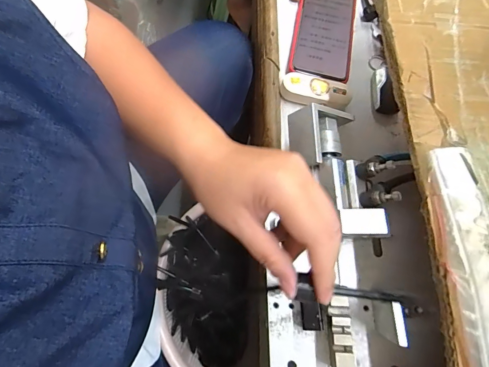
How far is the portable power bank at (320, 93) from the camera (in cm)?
41.6
